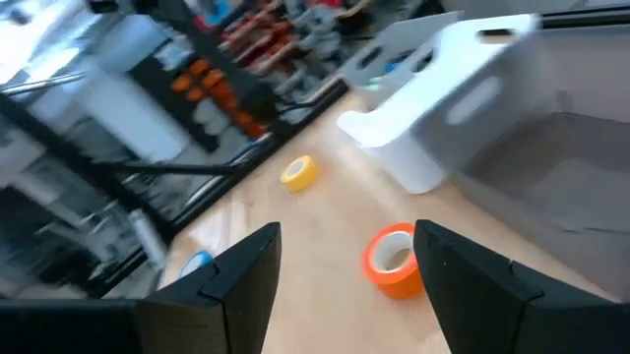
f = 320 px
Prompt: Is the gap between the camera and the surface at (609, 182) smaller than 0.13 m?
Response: no

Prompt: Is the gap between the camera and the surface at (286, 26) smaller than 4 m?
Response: yes

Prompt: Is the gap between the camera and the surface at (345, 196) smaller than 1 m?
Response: yes

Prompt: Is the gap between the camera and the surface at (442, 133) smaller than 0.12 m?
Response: no

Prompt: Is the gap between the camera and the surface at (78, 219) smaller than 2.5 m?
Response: no

